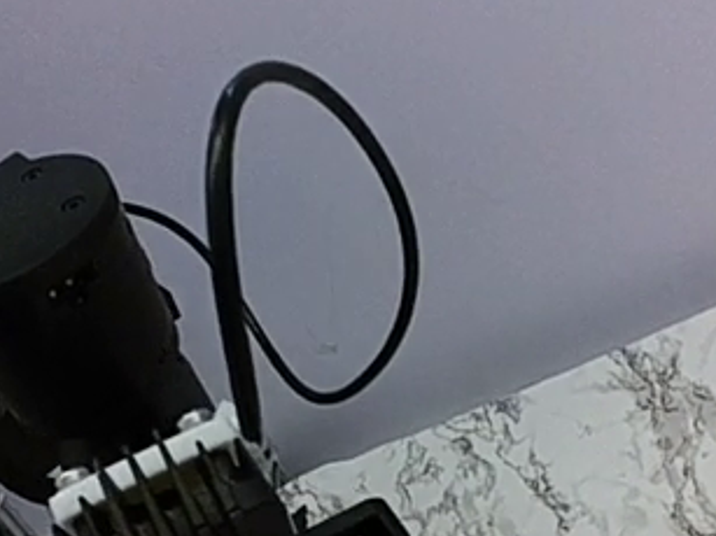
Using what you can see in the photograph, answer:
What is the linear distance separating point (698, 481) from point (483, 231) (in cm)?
29.1

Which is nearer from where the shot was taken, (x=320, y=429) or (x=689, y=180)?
(x=689, y=180)

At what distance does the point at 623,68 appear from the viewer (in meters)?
0.671

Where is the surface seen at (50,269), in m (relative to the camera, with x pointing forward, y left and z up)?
(0.181, 0.072, 0.001)

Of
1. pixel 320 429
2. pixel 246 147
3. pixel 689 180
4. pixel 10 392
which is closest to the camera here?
pixel 10 392

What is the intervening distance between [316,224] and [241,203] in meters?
0.067

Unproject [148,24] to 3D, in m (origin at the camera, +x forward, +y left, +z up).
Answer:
(0.613, 0.168, 0.196)

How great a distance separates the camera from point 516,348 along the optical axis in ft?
2.503

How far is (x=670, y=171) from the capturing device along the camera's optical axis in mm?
713

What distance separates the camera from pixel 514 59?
0.658 meters

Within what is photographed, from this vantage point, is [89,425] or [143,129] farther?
[143,129]

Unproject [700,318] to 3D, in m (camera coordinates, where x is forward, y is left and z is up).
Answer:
(0.699, -0.317, -0.042)

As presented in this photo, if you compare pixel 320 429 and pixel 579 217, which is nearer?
pixel 579 217

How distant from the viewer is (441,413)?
30.59 inches

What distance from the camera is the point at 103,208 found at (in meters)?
0.191

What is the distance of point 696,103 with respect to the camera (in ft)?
2.263

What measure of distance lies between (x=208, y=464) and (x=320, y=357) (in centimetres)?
62.8

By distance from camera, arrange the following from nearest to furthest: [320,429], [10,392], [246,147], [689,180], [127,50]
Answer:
[10,392], [127,50], [246,147], [689,180], [320,429]

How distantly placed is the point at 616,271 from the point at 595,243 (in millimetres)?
40

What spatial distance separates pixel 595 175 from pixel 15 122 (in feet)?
1.663

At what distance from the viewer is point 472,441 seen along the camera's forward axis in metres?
0.679

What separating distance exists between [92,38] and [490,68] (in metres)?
0.328

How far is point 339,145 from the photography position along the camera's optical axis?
670 mm
